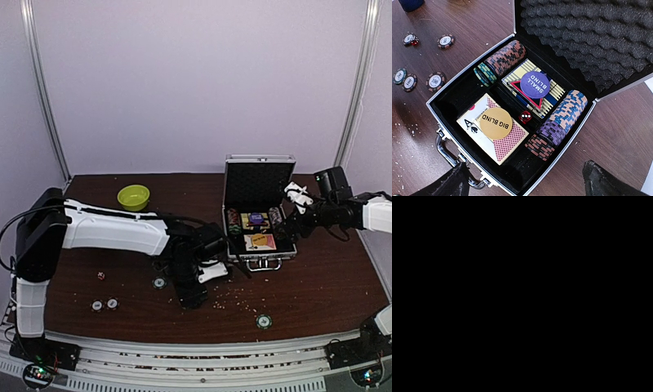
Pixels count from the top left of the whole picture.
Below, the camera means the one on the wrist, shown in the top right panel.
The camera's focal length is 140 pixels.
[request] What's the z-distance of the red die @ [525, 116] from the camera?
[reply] ~212 millimetres.
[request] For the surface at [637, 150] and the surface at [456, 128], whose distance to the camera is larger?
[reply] The surface at [637, 150].
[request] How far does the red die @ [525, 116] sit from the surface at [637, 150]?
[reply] ~292 millimetres.
